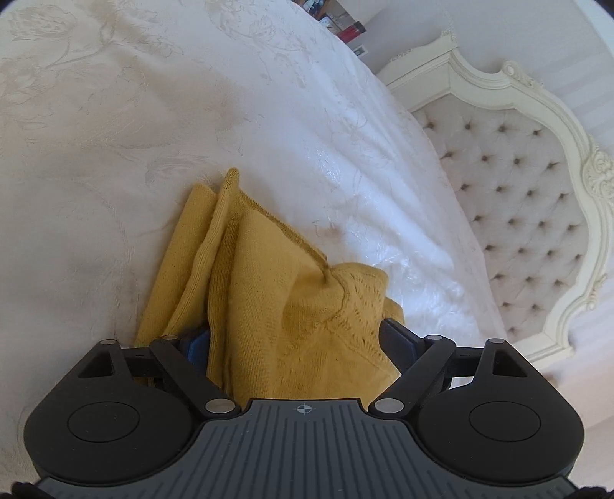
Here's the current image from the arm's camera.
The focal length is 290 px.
How far is pixel (446, 354) from me, looking through this camera? Tell me briefly.
=> The camera sees pixel (446, 354) at a depth of 85 millimetres.
What depth would a depth sensor at the camera report for pixel (85, 338)? Tell me briefly.
=> Measured from the camera, pixel (85, 338) is 85 millimetres away.
In the actual world, pixel (383, 185) is how far from pixel (499, 226)? Tell me briefly.
=> The real-world distance between pixel (383, 185) and pixel (499, 226) is approximately 1007 millimetres.
Camera-to-pixel (383, 185) range? Tell me briefly.
=> Seen from the camera, pixel (383, 185) lies at a depth of 400 millimetres.
From where the camera stands, is pixel (98, 350) or pixel (425, 103) closer? Tell me briefly.
=> Of the two, pixel (98, 350) and pixel (425, 103), the one nearest the camera is pixel (98, 350).
